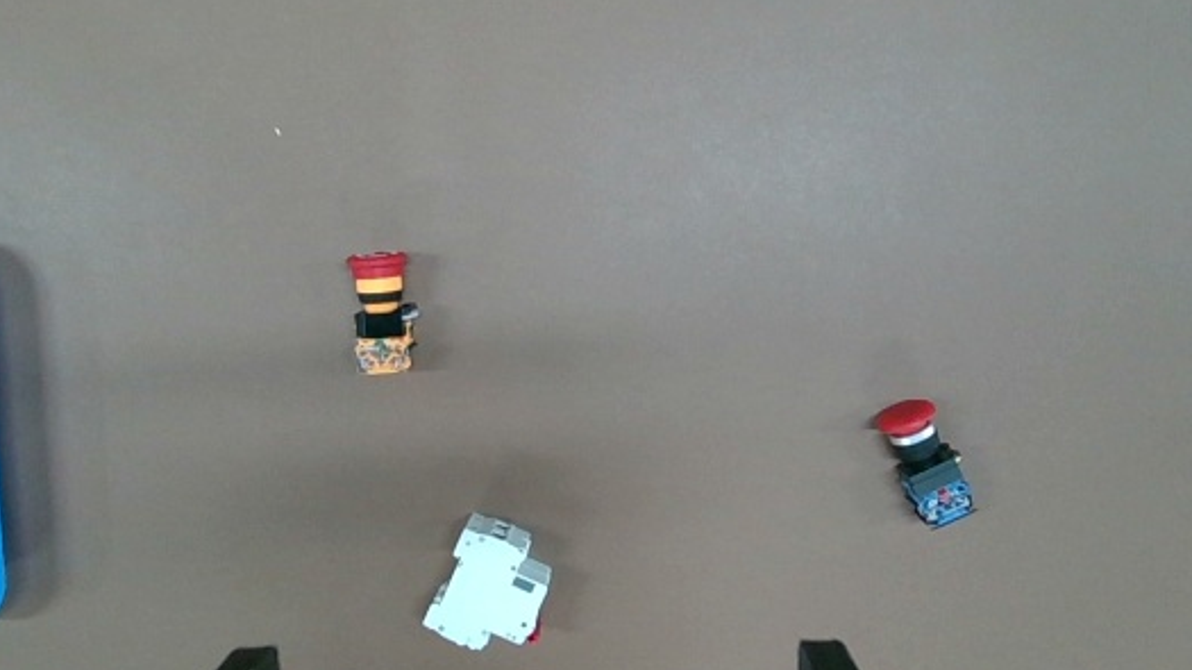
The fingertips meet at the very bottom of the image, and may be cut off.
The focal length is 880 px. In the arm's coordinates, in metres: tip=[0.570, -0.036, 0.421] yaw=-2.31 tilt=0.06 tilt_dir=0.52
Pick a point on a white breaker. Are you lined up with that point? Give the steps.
White breaker: pixel (493, 591)
Where the gripper would land: (609, 366)
Gap right in the picture ≈ -0.075 m
Gap up in the picture ≈ -0.143 m
Picture right, in the arm's axes = (cos(yaw), sin(yaw)) = (cos(-2.31), sin(-2.31)) = (-0.674, -0.739)
Picture up, in the arm's axes = (-sin(yaw), cos(yaw)) = (0.739, -0.674)
Move = gap right × picture right + gap up × picture up = -0.075 × (-0.674, -0.739) + (-0.143) × (0.739, -0.674) = (-0.055, 0.152) m
New position = tip + move = (0.570, -0.036) + (-0.055, 0.152) = (0.515, 0.116) m
Length of the move = √((-0.055)² + 0.152²) = 0.162 m
Lined up (within 0.02 m)? 0.162 ≥ 0.02, so no
